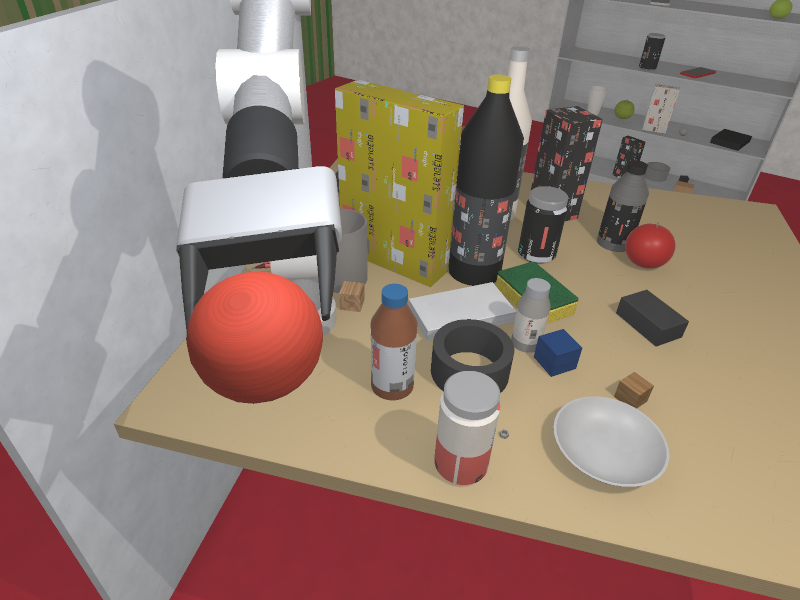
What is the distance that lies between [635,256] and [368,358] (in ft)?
1.602

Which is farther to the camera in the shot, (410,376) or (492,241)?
(492,241)

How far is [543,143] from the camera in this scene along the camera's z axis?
1016mm

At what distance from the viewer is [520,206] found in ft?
3.651

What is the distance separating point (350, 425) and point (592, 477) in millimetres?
276

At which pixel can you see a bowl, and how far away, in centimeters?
(611, 441), 65.2 centimeters

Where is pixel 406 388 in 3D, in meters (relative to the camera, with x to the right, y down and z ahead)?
(0.008, 0.110, 0.694)

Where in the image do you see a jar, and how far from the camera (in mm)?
[466, 427], 541 mm

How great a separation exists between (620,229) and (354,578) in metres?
0.946

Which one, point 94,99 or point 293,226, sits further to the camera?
point 94,99

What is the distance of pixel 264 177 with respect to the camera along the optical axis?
1.386ft

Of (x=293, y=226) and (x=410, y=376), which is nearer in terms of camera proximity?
(x=293, y=226)

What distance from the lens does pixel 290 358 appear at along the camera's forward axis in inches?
12.49

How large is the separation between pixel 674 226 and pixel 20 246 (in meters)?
1.067

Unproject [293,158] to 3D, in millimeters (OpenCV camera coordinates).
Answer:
(-84, -112, 440)

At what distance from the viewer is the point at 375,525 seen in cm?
136.8

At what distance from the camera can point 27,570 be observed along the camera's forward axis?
4.132 ft

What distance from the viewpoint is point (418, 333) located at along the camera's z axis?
2.627 ft

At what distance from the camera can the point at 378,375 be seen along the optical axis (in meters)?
0.680
